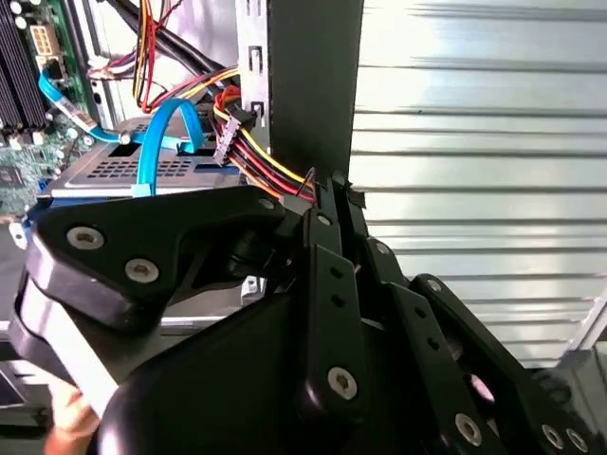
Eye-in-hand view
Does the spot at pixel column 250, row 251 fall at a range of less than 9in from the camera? yes
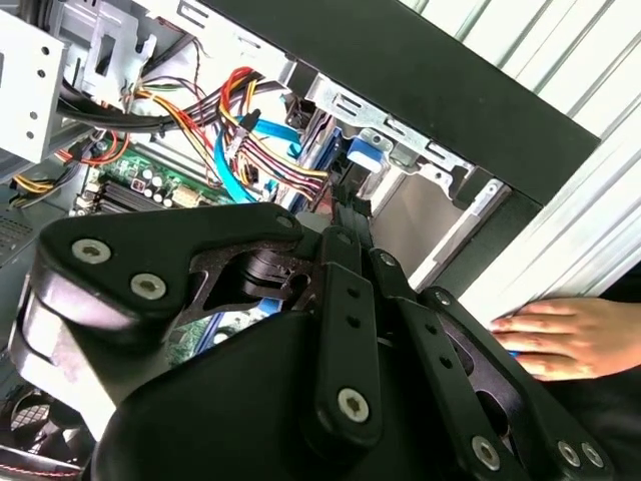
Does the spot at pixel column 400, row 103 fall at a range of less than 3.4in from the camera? no
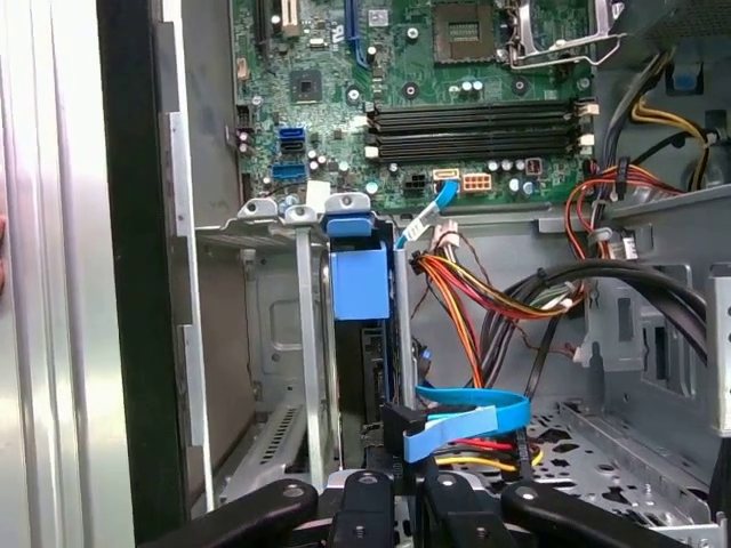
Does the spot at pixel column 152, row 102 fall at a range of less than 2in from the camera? no
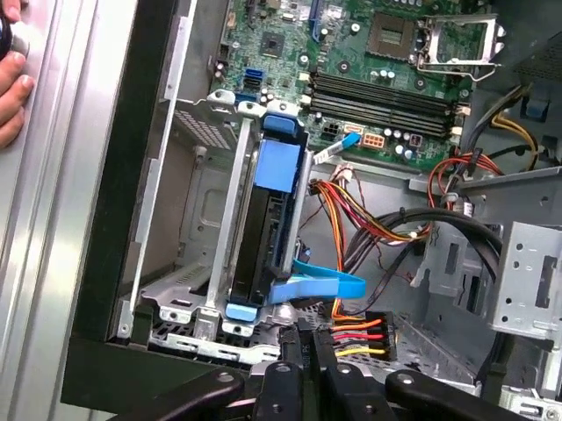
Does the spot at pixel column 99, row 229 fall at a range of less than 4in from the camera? no
